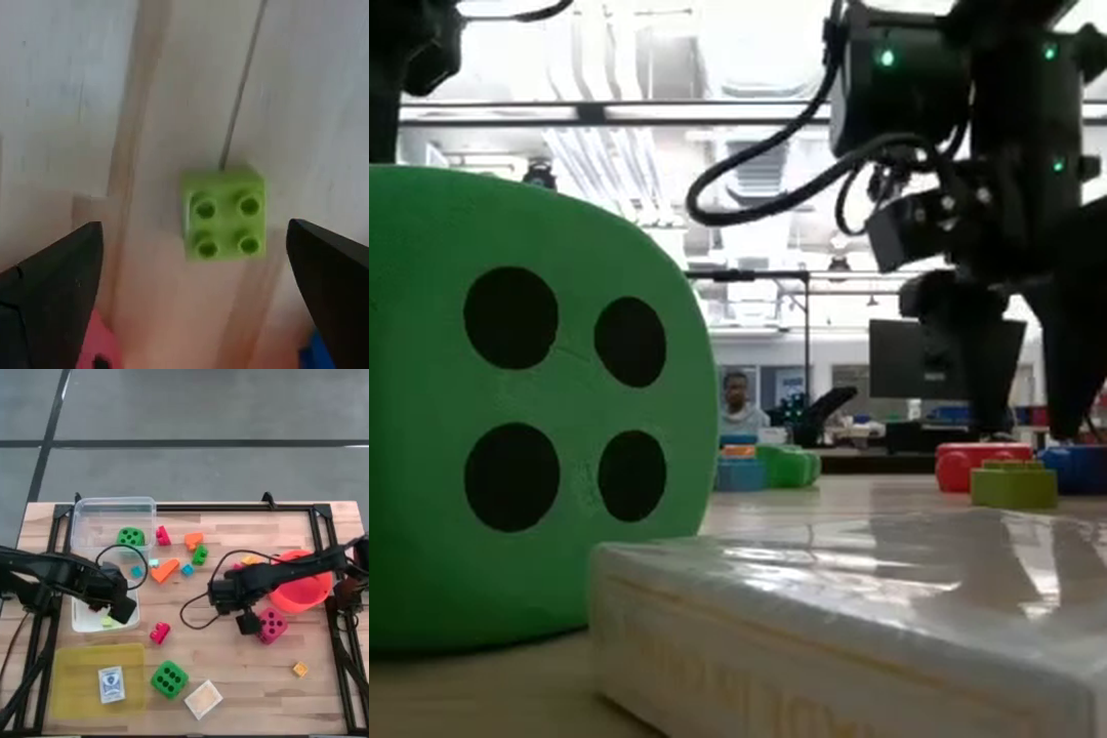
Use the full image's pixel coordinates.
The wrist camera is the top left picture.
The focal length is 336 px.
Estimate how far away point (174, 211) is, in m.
0.147
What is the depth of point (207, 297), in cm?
16.1
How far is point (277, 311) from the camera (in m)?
0.166
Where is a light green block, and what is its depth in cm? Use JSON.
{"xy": [225, 213], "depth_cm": 12.7}
